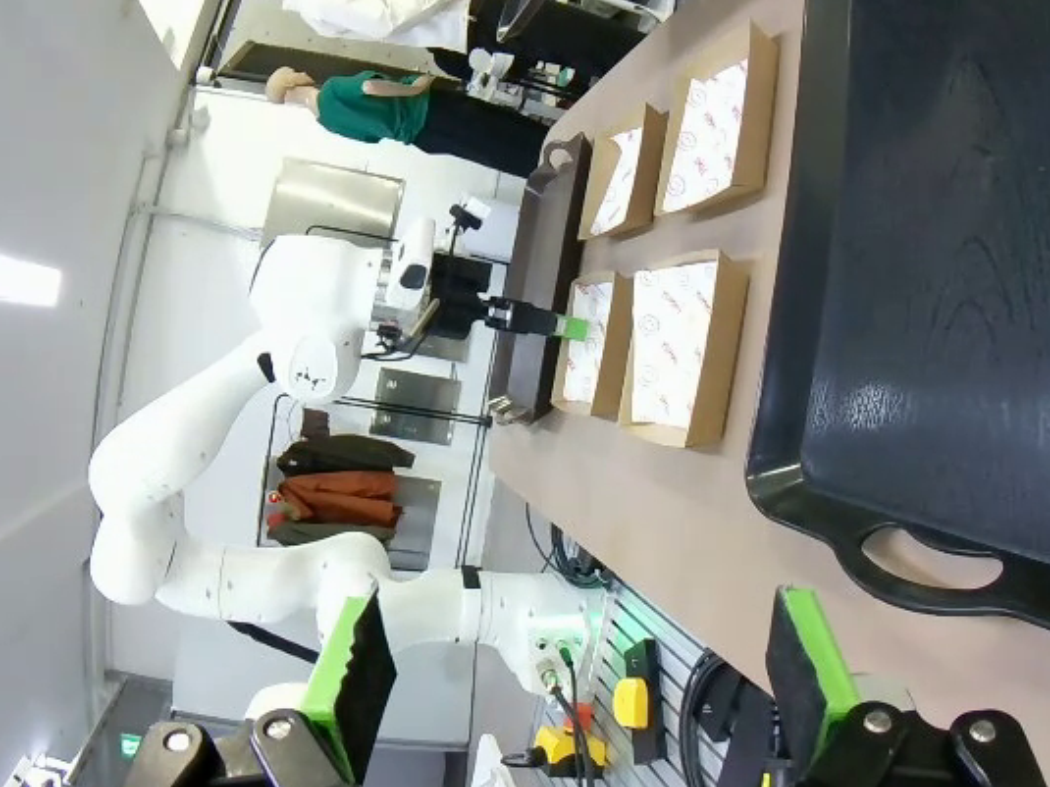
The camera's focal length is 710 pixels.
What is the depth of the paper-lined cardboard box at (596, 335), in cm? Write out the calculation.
Real size ≈ 14.7 cm
Edges: (583, 413), (607, 273)
Apparent size = √((607 − 583)² + (413 − 273)²) = 142 px
Depth = focal length × real size ÷ apparent size = 710 × 14.7 ÷ 142 = 73.5 cm
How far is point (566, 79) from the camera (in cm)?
277.6
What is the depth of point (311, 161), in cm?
386.4
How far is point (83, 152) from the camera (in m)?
2.50
